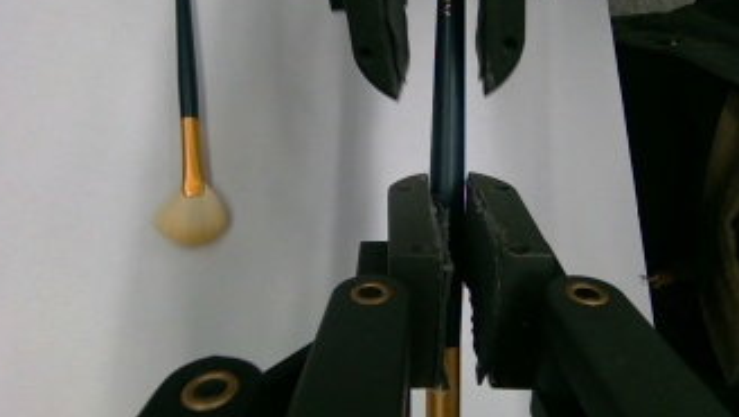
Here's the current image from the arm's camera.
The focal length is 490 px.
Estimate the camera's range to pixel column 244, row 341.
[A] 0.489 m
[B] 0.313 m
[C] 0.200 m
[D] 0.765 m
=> C
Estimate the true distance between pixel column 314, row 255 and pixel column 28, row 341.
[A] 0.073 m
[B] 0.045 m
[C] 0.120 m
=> C
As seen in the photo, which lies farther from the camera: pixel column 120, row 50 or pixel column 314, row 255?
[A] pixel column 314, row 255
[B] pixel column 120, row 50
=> B
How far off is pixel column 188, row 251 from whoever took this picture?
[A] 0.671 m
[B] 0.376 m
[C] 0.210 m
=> C
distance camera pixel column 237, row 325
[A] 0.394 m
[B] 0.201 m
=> B
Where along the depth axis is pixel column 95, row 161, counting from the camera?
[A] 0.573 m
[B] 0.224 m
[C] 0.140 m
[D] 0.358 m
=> B
